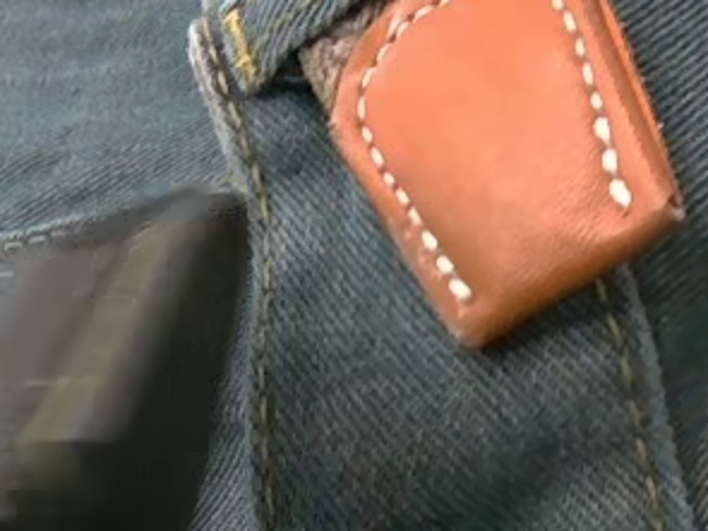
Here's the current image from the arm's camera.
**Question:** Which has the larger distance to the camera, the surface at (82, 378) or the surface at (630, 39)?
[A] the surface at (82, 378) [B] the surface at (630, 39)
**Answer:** [B]

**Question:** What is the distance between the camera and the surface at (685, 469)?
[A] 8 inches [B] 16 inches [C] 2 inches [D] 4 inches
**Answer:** [D]

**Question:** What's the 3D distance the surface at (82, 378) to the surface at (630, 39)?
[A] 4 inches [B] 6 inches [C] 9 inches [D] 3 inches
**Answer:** [D]

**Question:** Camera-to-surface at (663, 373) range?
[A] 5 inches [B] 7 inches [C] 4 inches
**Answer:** [C]

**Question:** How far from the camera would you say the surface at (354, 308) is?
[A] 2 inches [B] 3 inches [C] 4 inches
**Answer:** [C]

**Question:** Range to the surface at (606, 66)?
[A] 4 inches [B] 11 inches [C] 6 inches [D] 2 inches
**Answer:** [A]

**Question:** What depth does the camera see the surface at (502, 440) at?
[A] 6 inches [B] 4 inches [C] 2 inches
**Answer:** [B]

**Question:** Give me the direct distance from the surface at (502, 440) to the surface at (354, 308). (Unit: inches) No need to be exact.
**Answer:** 1 inch

